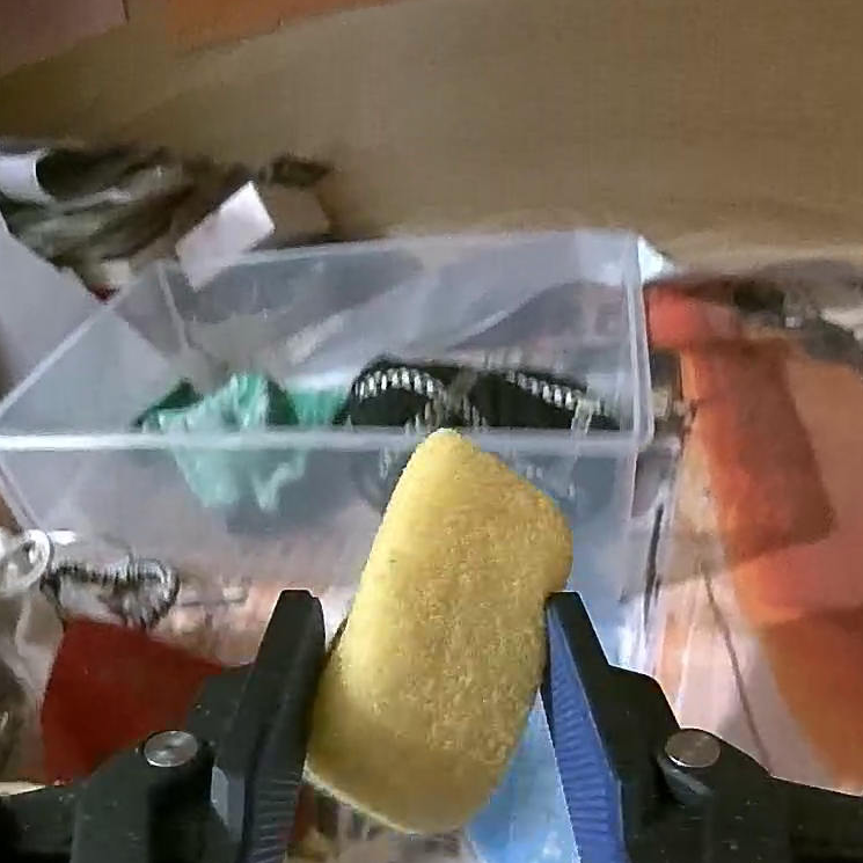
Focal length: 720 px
| the yellow sponge at pixel (440,653) width, estimated | 3.2 centimetres |
| depth reading for the yellow sponge at pixel (440,653) | 10.2 centimetres |
